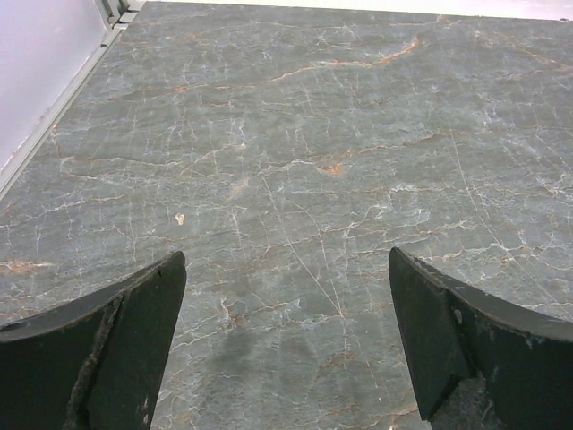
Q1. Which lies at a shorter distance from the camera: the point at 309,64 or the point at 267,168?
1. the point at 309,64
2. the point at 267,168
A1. 2

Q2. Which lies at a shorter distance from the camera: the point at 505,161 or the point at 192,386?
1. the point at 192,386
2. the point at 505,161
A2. 1

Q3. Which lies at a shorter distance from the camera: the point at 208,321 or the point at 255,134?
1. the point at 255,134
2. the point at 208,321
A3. 2

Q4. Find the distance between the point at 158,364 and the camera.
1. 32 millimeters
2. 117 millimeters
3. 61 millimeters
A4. 2

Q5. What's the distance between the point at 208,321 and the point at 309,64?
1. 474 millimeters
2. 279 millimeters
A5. 2

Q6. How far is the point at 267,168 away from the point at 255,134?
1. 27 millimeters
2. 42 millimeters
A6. 2

